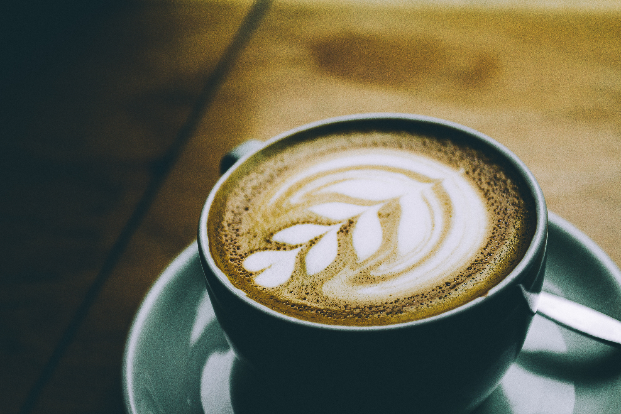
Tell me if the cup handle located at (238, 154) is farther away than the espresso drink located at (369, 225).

yes

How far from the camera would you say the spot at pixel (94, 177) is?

29.2 cm

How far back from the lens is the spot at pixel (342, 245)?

18.9 cm

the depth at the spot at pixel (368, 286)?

17.7 cm

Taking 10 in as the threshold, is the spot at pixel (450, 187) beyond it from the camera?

no

